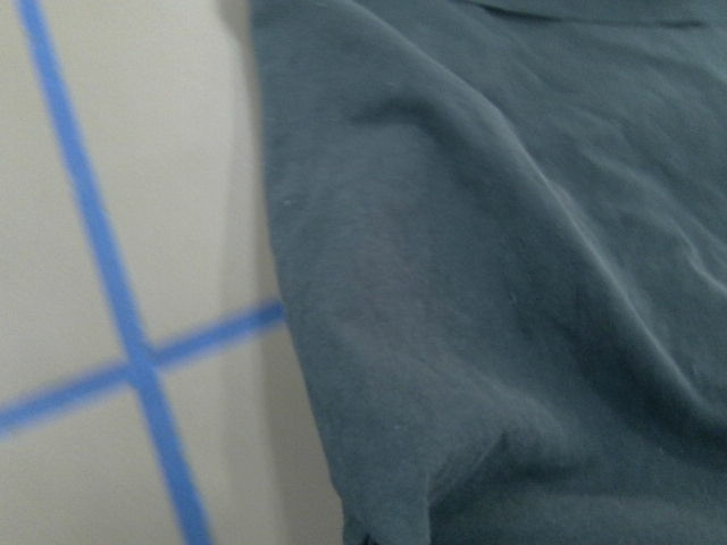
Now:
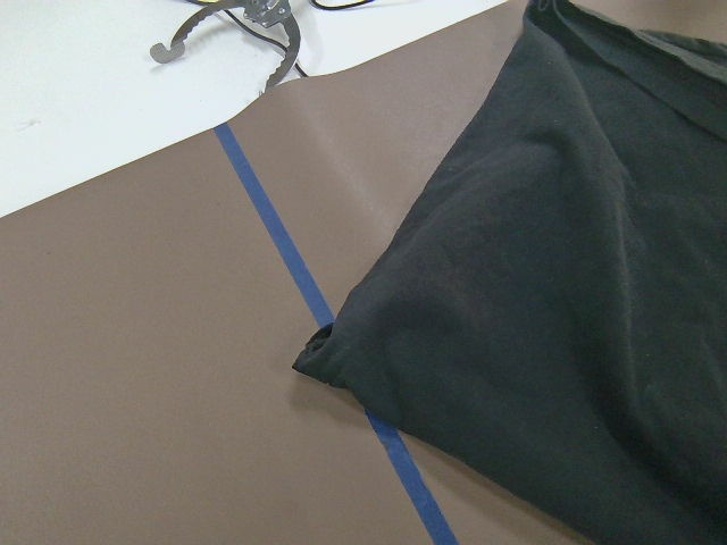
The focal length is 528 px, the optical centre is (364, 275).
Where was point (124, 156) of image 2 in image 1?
out of view
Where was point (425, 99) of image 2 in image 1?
out of view
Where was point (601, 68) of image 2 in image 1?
out of view
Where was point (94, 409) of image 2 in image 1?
out of view
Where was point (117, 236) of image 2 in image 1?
out of view
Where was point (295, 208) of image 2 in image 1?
out of view
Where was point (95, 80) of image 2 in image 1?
out of view
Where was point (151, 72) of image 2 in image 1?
out of view
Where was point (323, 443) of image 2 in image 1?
out of view
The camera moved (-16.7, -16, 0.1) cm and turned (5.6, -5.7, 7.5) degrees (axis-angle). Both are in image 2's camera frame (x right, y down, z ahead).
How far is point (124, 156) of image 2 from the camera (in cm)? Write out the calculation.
Match in image 1: out of view, so can't triangulate
Depth ≈ 48.2 cm
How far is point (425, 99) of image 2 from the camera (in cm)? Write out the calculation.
Match in image 1: out of view, so can't triangulate
Depth ≈ 36.4 cm
